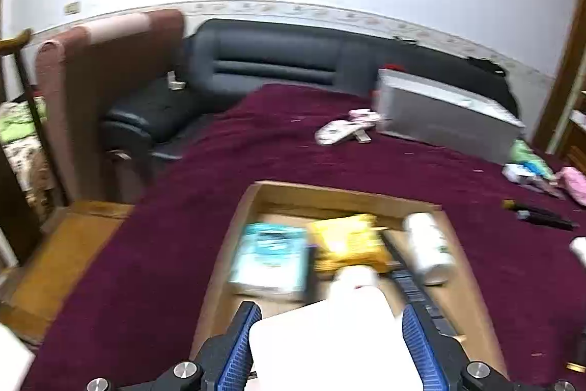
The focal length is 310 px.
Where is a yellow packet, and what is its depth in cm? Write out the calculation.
Location: (349, 240)
Edge pixels: (316, 252), (381, 241)
Apparent size = √((381 - 316)² + (252 - 241)²) = 66 px
Actual size ≈ 5.9 cm
Distance from the camera = focal length × actual size / apparent size = 310 × 5.9 / 66 = 27.7 cm
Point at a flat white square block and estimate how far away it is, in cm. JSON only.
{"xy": [336, 370], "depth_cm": 8.7}
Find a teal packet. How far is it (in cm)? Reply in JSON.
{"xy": [272, 255], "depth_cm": 25.5}
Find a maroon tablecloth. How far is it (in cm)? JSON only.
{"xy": [140, 273], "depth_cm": 23.1}
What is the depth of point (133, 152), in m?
1.066
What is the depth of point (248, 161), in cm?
39.6
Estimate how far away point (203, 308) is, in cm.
22.7
